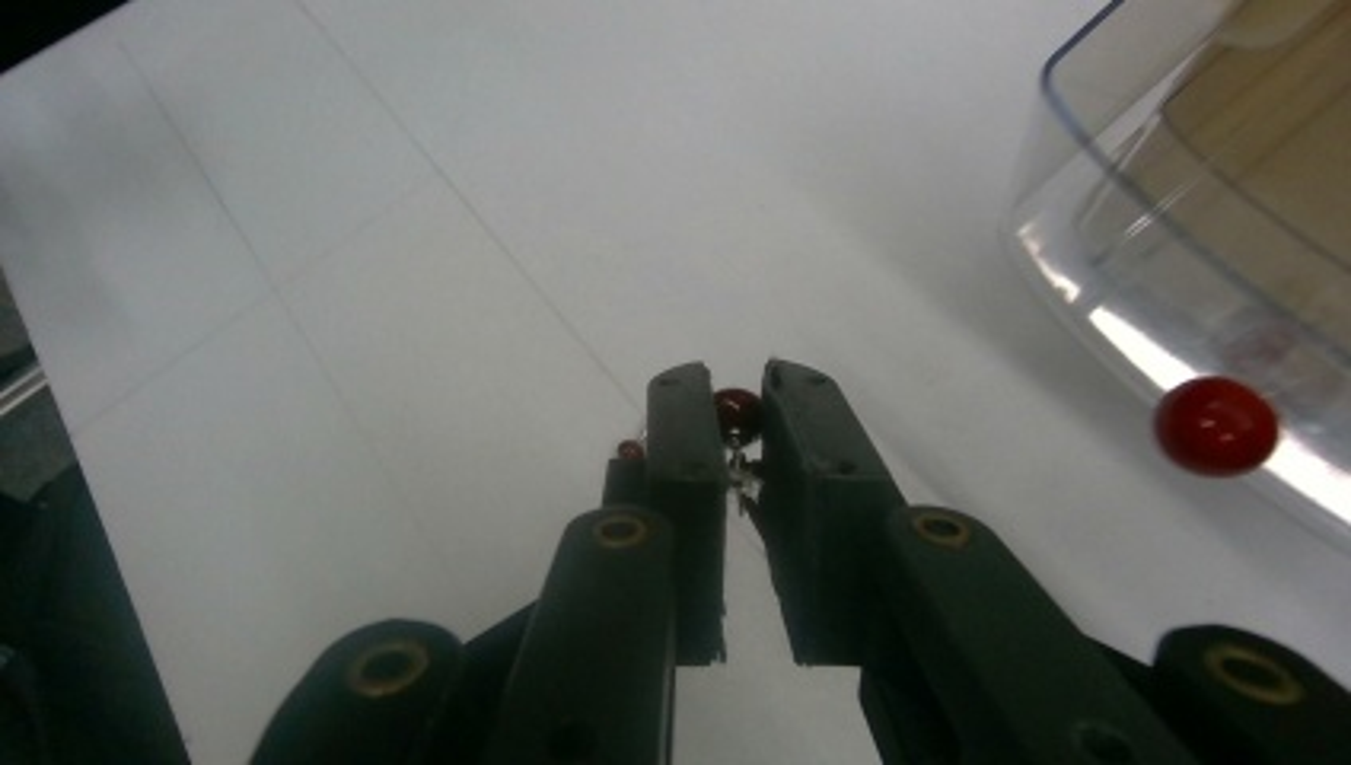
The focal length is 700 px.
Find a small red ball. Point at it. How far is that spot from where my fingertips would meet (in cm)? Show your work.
Where the fingertips would meet: pixel (729, 422), depth ≈ 11.2 cm
Small red ball: pixel (1218, 425), depth ≈ 11.3 cm
Forward = object depth - fingertip depth = 11.3 - 11.2 = 0.1 cm
Right of the fingertips ≈ 8.1 cm
Down from the fingertips ≈ 0.1 cm
Straight-line distance = √(forward² + right² + down²) = √(0.1² + 8.1² + 0.1²) = 8.1 cm
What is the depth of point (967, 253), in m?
0.27
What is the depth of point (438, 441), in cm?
27.2
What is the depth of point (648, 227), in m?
0.29
